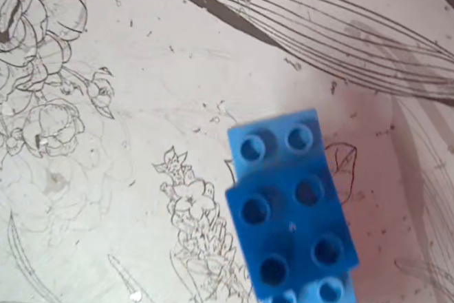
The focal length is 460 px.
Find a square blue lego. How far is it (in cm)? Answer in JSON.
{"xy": [283, 202], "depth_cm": 13.4}
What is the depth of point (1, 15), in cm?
24.3
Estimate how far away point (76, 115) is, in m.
0.240
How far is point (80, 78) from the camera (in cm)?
24.1
